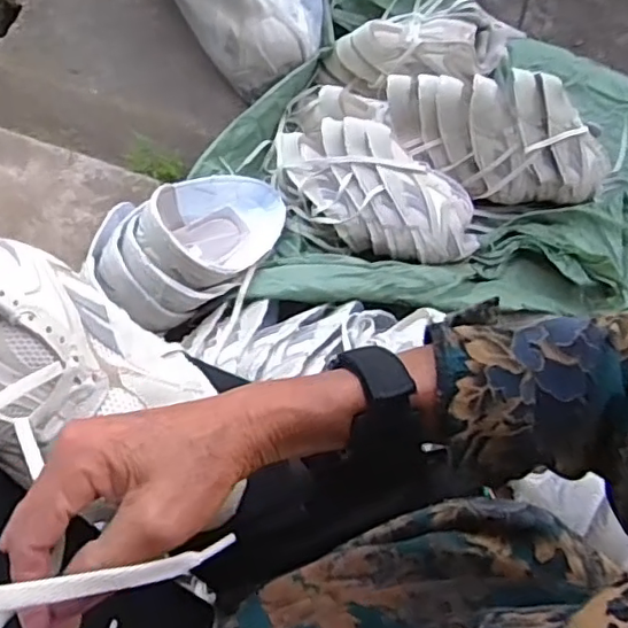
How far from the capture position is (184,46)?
1.014 metres

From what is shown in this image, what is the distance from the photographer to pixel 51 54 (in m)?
1.016

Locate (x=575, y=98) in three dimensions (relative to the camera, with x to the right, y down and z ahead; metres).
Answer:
(0.348, -0.292, 0.908)

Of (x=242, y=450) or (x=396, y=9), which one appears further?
(x=396, y=9)

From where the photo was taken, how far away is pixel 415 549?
0.404 metres

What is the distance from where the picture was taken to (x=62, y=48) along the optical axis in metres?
1.023

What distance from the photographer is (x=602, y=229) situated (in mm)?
853

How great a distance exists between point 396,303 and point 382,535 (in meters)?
0.442

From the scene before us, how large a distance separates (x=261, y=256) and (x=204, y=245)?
0.238ft

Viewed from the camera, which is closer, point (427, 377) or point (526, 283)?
point (427, 377)

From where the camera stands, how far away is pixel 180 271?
2.528ft

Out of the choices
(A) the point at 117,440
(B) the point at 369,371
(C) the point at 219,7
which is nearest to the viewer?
(A) the point at 117,440

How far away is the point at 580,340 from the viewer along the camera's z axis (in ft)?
1.067

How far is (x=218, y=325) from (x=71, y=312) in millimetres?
391

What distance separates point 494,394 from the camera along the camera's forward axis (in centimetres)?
31.8

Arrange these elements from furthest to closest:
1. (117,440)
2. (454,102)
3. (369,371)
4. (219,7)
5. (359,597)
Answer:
1. (219,7)
2. (454,102)
3. (359,597)
4. (369,371)
5. (117,440)

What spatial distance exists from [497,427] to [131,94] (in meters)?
0.849

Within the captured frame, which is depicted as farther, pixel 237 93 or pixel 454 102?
pixel 237 93

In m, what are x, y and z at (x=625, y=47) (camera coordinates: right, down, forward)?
(0.432, -0.375, 0.947)

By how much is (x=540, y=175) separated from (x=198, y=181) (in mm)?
428

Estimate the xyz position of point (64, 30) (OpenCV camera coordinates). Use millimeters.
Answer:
(-411, -467, 1033)

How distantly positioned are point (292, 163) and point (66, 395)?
1.831 ft

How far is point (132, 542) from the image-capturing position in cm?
26.7
